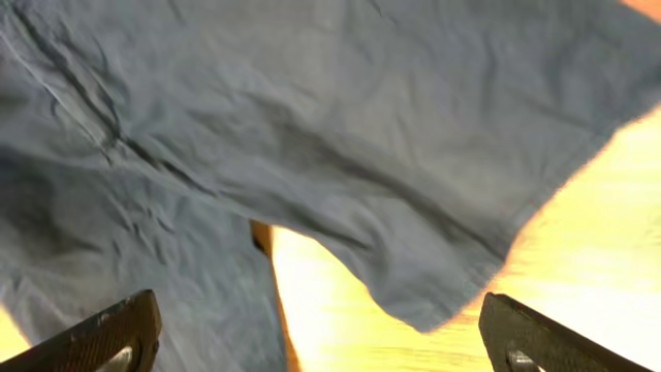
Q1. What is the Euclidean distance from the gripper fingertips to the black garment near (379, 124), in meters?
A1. approx. 0.165 meters

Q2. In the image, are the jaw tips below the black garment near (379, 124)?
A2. yes

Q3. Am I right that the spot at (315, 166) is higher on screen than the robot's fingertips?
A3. yes

